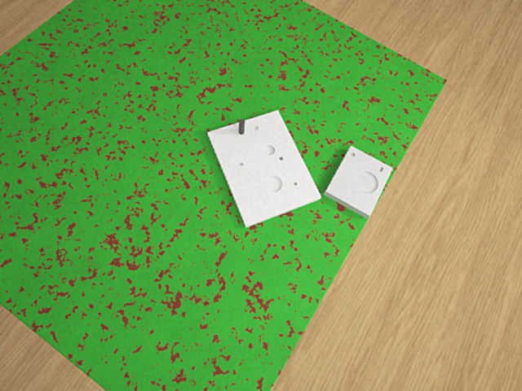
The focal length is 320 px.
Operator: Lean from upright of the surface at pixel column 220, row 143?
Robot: 90 degrees
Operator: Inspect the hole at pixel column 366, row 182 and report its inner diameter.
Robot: 40 mm
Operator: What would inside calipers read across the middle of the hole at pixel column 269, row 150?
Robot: 20 mm
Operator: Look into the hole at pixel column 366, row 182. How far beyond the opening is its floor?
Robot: 3 mm
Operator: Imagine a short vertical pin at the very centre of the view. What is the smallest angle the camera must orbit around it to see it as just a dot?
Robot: 21 degrees
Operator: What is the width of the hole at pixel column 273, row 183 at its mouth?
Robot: 29 mm
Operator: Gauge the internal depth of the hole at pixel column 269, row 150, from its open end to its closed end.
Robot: 5 mm
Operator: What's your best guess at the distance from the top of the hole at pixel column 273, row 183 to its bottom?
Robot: 4 mm
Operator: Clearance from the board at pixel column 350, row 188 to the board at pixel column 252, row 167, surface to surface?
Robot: 10 mm
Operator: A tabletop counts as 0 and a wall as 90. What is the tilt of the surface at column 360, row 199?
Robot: 0 degrees
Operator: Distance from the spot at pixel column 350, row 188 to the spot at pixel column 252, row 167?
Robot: 164 mm
